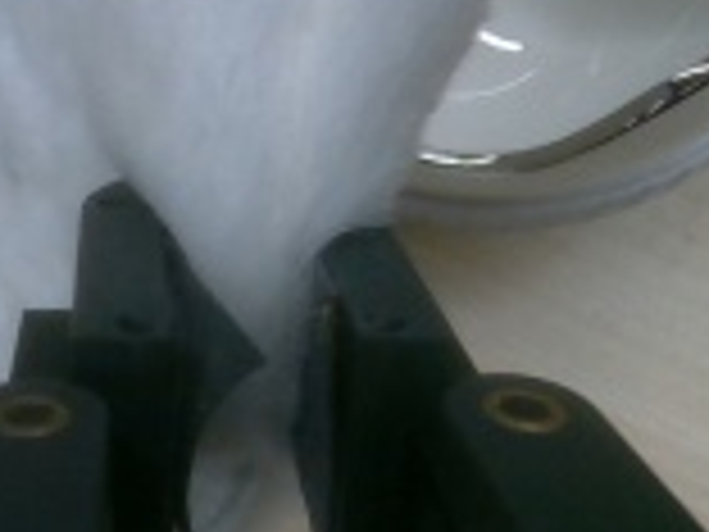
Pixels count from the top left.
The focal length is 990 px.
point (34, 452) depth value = 6.5 cm
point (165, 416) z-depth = 7.8 cm
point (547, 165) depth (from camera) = 19.4 cm
